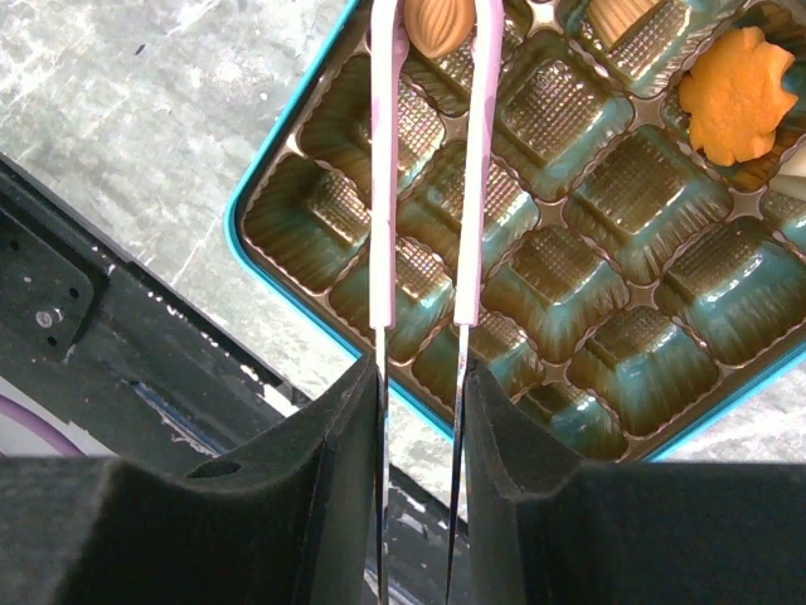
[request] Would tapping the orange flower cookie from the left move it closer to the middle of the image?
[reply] no
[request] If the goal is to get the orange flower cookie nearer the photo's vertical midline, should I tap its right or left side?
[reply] right
